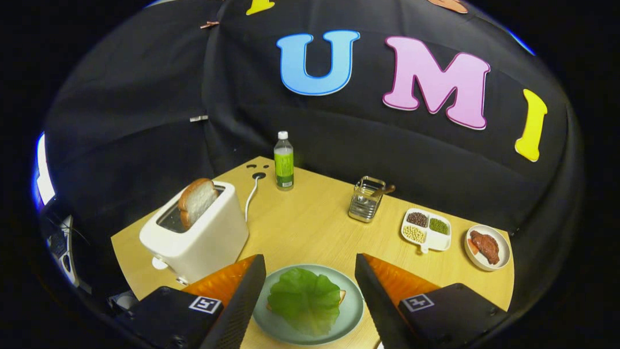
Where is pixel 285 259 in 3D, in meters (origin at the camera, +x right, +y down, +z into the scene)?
(-0.053, 0.208, 0.363)

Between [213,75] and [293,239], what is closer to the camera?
[293,239]

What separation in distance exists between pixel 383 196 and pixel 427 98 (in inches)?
15.49

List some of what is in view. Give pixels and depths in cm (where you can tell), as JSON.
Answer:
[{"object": "pale green plate", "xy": [350, 321], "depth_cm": 21.6}, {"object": "leafy greens", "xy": [305, 301]}, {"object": "bread slice", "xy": [197, 200], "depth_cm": 25.5}, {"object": "green-labelled bottle", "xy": [283, 161], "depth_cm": 57.1}, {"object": "white toaster", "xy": [198, 236], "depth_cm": 22.6}, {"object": "wire holder", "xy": [367, 199]}]

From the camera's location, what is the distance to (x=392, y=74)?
47.0cm

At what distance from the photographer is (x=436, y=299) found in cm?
5.5

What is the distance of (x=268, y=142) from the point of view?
2.835ft

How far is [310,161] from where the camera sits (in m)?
0.784

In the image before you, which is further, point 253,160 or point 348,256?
point 253,160

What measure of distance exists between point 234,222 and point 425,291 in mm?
340

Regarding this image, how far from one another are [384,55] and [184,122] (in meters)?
0.967

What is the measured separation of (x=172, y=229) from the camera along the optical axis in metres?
0.228

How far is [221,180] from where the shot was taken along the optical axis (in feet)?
2.121

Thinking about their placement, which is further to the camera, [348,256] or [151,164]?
[151,164]

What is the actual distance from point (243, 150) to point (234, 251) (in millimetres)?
736

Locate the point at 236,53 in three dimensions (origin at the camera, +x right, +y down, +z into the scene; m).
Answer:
(-0.365, -0.700, 0.700)

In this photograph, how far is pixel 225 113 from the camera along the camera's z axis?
0.883 m

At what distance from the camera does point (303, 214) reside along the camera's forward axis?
50.5 cm
